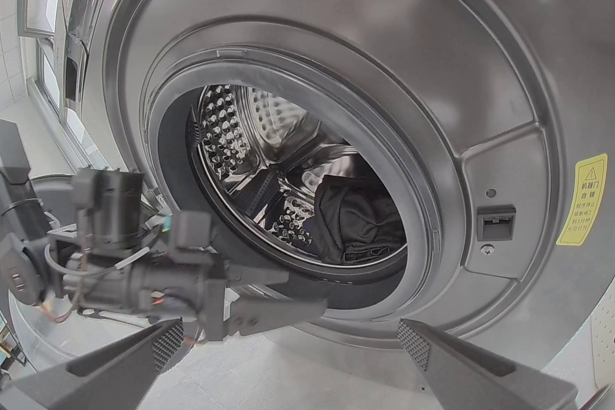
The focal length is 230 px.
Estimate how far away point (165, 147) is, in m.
0.238
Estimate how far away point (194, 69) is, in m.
0.134
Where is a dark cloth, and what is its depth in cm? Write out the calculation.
Position in the image: (356, 218)
Edge pixels: (356, 263), (363, 179)
Size in the image = √((363 − 356)² + (263 − 179)²) = 84 px
Real size ≈ 12.3 cm
Depth = focal length × real size ÷ size in the image = 230 × 12.3 ÷ 84 = 33.7 cm
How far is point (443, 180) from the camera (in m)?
0.108
